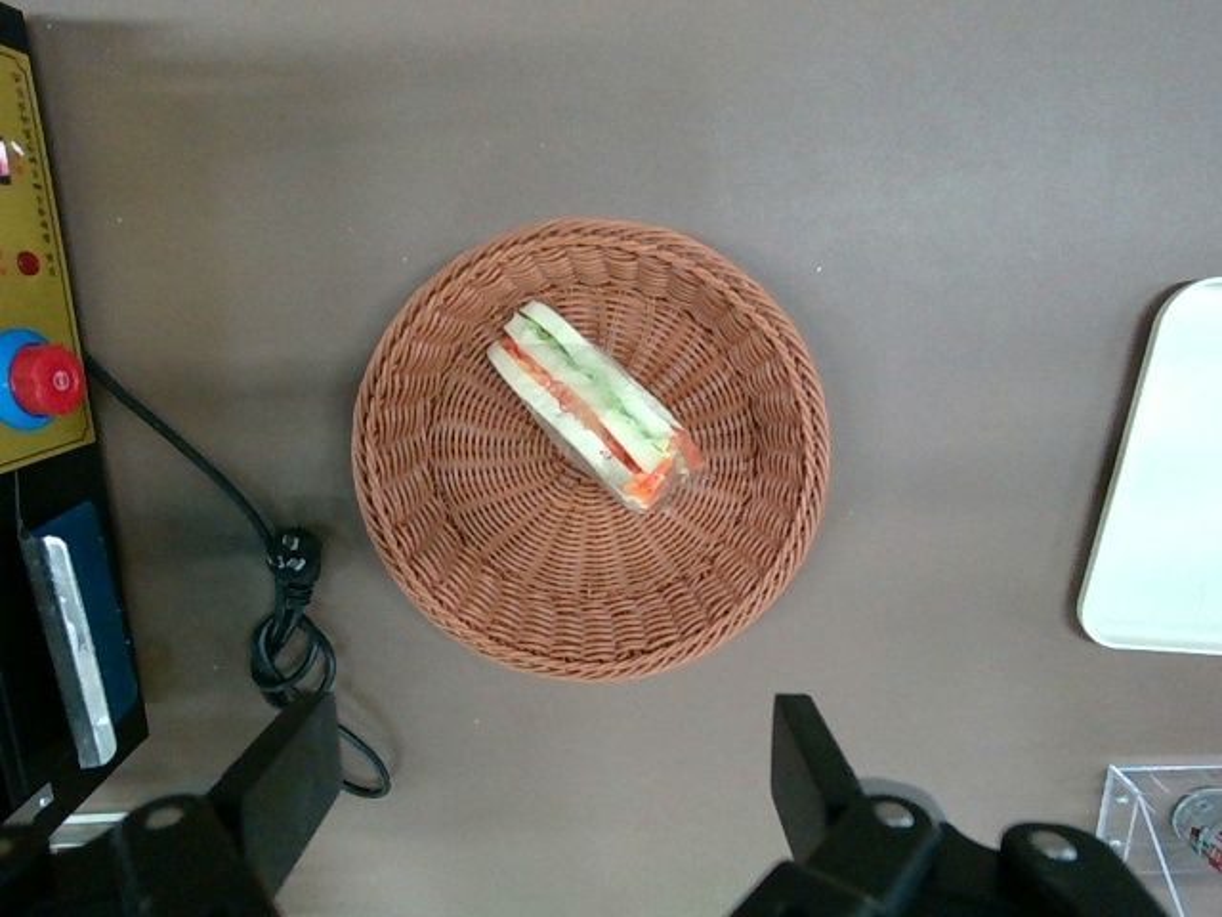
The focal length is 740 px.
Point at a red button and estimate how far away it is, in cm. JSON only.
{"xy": [39, 371], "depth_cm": 40.5}
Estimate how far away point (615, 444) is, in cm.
38.6
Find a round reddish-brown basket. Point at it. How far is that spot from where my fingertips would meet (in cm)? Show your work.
Where the fingertips would meet: at (561, 705), depth ≈ 16.3 cm
Round reddish-brown basket: at (411, 516), depth ≈ 48.6 cm
Ahead = object depth − fingertip depth = 48.6 − 16.3 = 32.3 cm
Right of the fingertips ≈ -12.2 cm
Down from the fingertips ≈ -2.1 cm
Straight-line distance = √(ahead² + right² + down²) = √(32.3² + (-12.2)² + (-2.1)²) = 34.6 cm
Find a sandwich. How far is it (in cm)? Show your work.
Position in the image: (592, 404)
Opposite edges: (559, 442), (623, 372)
Span in pixels = √((623 − 559)² + (442 − 372)²) = 95 px
Actual span ≈ 5.2 cm
Depth = focal length × actual span / span in pixels = 740 × 5.2 / 95 = 40.5 cm
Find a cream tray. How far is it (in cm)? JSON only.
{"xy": [1163, 476], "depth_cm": 51.4}
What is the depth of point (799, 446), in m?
0.457
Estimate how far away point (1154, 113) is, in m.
0.457
